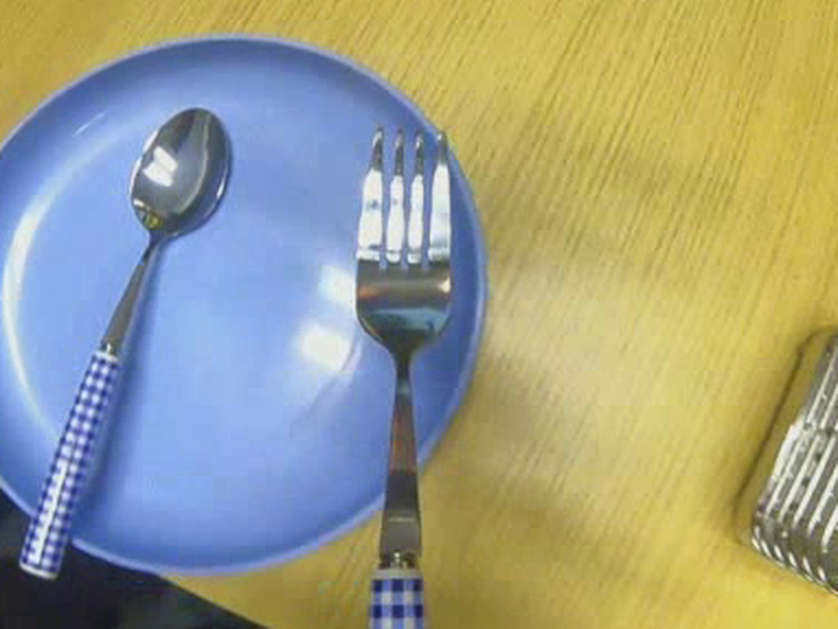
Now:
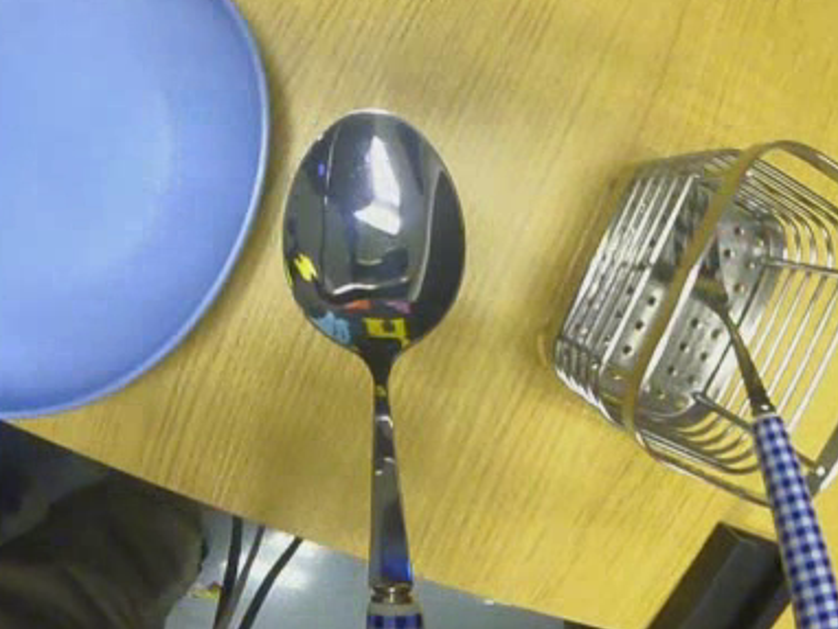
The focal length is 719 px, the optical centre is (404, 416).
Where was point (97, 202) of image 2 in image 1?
[282, 347]
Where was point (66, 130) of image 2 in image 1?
[249, 265]
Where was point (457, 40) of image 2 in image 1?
[652, 195]
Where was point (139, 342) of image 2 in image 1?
[329, 502]
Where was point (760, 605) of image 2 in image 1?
out of view
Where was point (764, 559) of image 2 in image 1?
out of view
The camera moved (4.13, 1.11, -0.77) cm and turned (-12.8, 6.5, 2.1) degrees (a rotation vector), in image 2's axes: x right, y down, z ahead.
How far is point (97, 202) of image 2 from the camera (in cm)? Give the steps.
Match in image 1: (282, 347)
Lens distortion: too large to triangulate
Estimated depth ≈ 23.9 cm
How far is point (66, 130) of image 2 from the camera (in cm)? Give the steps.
Match in image 1: (249, 265)
Lens distortion: too large to triangulate
Estimated depth ≈ 23.1 cm
